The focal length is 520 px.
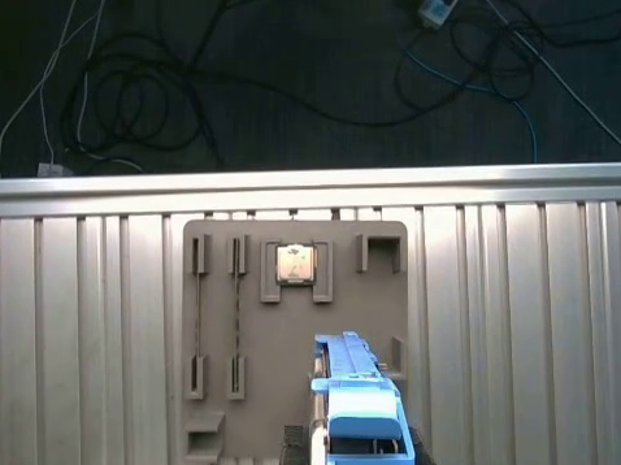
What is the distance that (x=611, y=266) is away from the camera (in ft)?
1.582

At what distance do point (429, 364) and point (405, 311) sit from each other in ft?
0.182

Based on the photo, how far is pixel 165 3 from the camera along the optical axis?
1.329 metres

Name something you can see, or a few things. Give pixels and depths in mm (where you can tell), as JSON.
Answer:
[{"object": "ribbed metal tabletop", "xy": [555, 365], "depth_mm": 473}, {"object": "small square processor chip", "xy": [296, 264], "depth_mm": 462}, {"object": "grey fixture plate", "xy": [279, 351], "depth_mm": 465}, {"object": "disk", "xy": [360, 409]}]

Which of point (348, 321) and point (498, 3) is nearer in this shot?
point (348, 321)

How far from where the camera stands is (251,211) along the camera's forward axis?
0.487m

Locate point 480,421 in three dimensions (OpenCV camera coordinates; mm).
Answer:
(158, 177, 469)

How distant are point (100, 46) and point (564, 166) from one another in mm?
1210

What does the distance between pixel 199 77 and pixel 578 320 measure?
43.37 inches

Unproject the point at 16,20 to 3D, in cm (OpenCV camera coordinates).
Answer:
(-74.8, -53.9, 133.0)

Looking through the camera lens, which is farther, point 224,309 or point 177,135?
point 177,135

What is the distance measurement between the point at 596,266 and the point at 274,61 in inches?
40.22

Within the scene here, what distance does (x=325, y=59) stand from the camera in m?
1.318

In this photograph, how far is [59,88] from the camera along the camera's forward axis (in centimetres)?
131.6

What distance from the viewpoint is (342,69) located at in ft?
4.320

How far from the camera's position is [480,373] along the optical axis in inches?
18.63

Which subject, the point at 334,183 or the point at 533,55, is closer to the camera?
the point at 334,183

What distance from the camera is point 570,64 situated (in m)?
1.307
